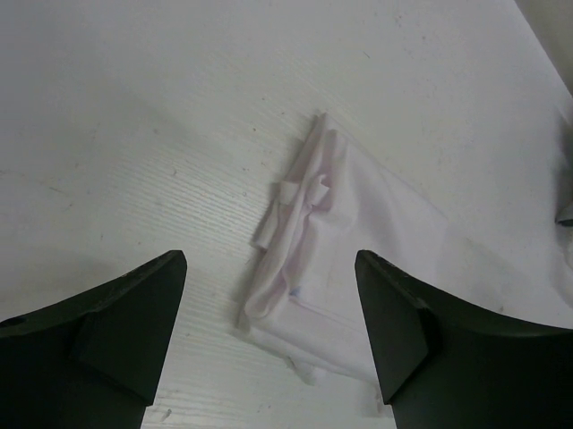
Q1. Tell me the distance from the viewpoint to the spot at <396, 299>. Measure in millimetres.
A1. 96 millimetres

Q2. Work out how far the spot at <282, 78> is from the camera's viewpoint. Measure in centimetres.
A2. 25.5 centimetres

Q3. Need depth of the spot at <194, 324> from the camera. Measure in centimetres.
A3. 21.2 centimetres

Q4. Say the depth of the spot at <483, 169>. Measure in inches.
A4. 16.6 inches

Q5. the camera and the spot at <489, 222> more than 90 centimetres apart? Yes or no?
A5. no

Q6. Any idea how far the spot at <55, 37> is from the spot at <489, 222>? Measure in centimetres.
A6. 45.9 centimetres

